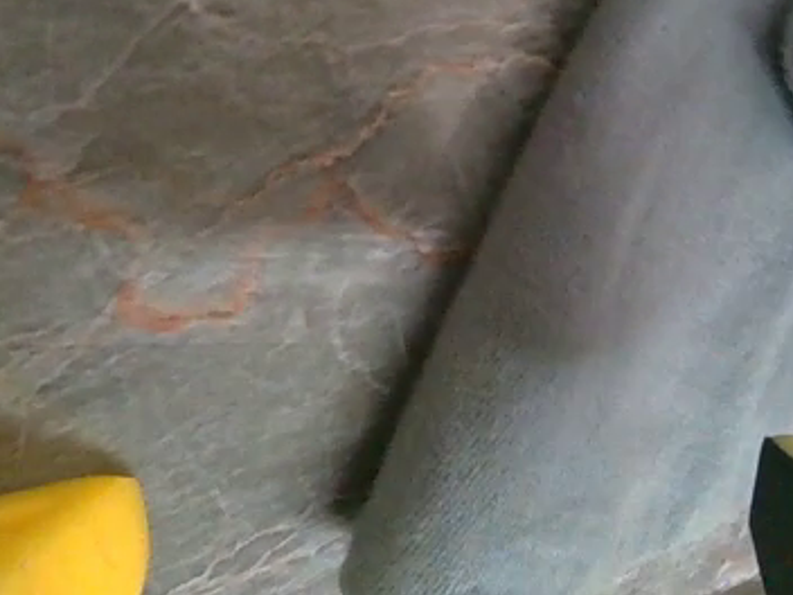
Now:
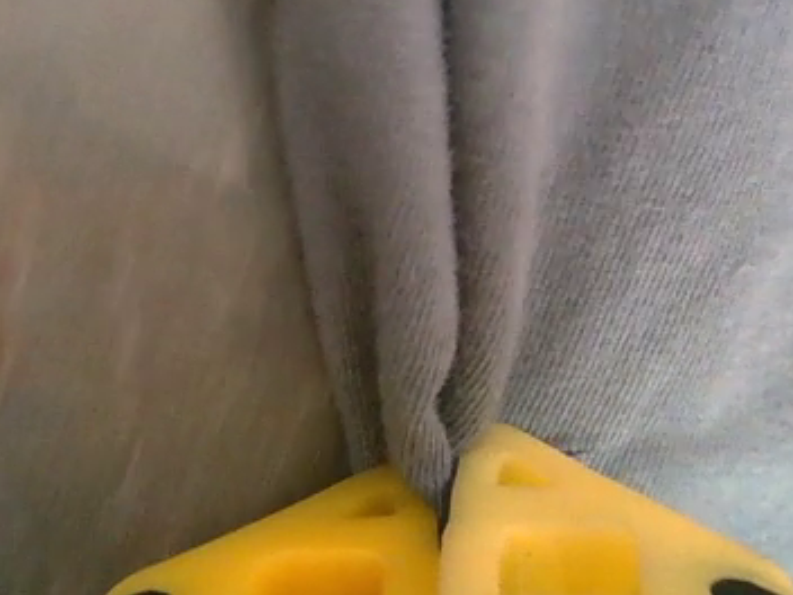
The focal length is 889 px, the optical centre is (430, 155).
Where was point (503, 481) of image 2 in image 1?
moved
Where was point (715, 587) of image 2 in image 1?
on the gripper
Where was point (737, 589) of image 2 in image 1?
on the gripper
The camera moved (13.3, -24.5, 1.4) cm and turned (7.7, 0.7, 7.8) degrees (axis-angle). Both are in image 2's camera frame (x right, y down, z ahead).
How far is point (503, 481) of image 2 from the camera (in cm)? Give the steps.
Match in image 1: it moved, so can't triangulate
Depth by eye ~ 8.2 cm
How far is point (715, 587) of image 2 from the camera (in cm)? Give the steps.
Match in image 1: it moves with the camera, so can't triangulate
Depth by eye ~ 6.3 cm
